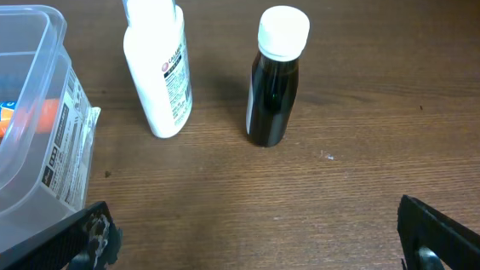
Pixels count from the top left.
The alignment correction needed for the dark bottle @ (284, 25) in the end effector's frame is 24 mm to the right and 52 mm up.
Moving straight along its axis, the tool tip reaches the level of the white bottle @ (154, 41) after 99 mm.
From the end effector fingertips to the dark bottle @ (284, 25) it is 114 mm.
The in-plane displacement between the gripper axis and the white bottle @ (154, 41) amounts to 55 mm to the left and 43 mm up.
